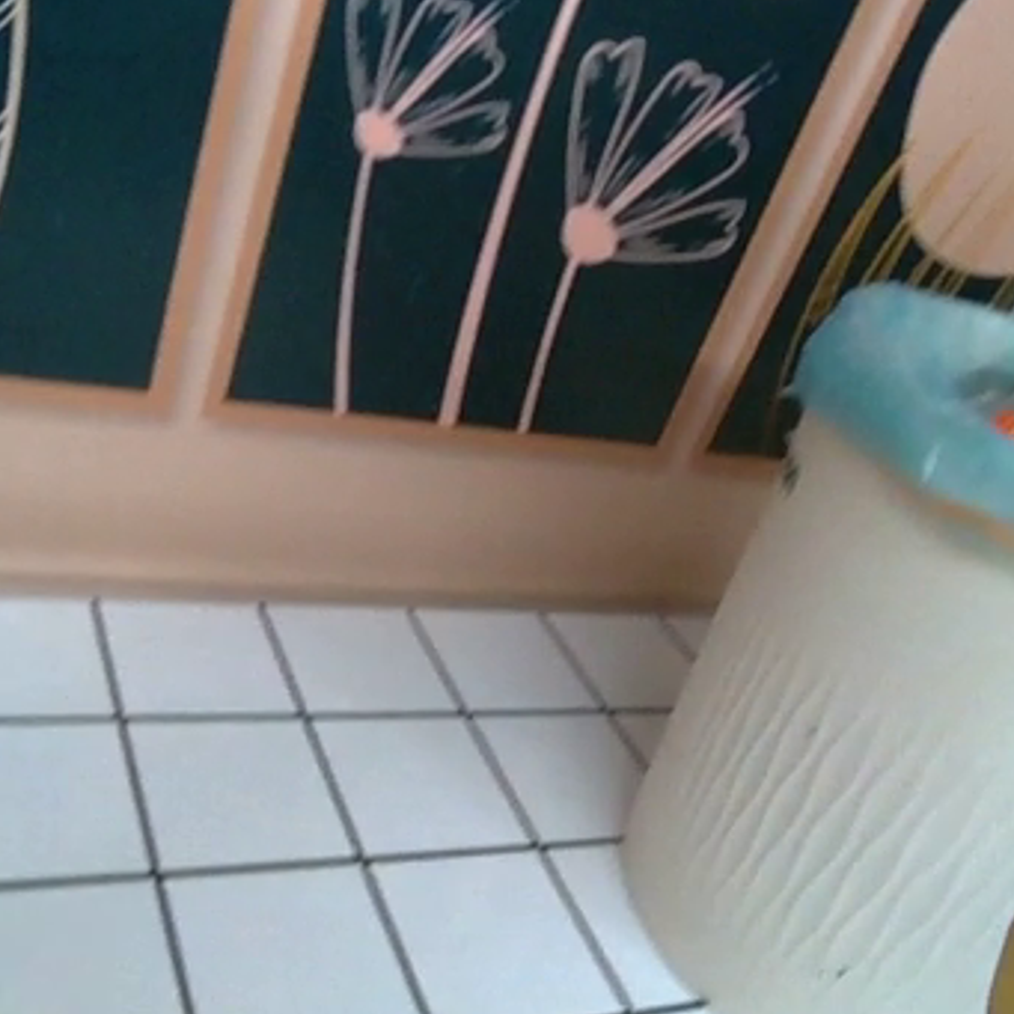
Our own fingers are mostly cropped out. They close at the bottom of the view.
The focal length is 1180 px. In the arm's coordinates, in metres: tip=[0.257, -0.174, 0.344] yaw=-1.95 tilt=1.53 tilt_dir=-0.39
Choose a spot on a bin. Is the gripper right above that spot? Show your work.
Bin: at (938, 798)
Going straight down, the gripper lands: below the image
Offset right in the image ≈ 0.260 m
Offset up in the image ≈ 0.274 m
Image right, in the arm's axes = (cos(yaw), sin(yaw)) = (cos(-1.95), sin(-1.95)) = (-0.370, -0.929)
Image up, in the arm's axes = (-sin(yaw), cos(yaw)) = (0.929, -0.370)
Move = offset right · image right + offset up · image up = 0.260 · (-0.370, -0.929) + 0.274 · (0.929, -0.370) = (0.158, -0.343) m
New position = tip + move = (0.257, -0.174) + (0.158, -0.343) = (0.415, -0.517) m
Length of the move = √(0.158² + (-0.343)²) = 0.378 m
Lined up (within 0.02 m)? 0.378 ≥ 0.02, so no
